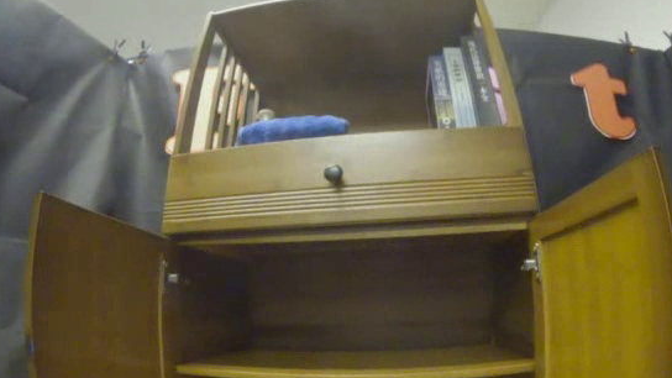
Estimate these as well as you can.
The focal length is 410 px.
distance the surface at (260, 124) and the surface at (316, 105)
Answer:
43.9 cm
How far back from the lens is the surface at (604, 240)?
Answer:
30.9 cm
Is the surface at (260, 124) set back farther from the camera than the surface at (666, 253)? (Y/N)
Answer:
Y
how far the surface at (666, 253) from the surface at (293, 50)
Answer:
94.1 cm
What depth would a depth sensor at the camera report for the surface at (316, 105)?
Answer:
106.3 cm
please estimate depth for the surface at (293, 50)
Answer:
95.8 cm
Let me know the depth of the surface at (125, 219).
Answer:
100.2 cm
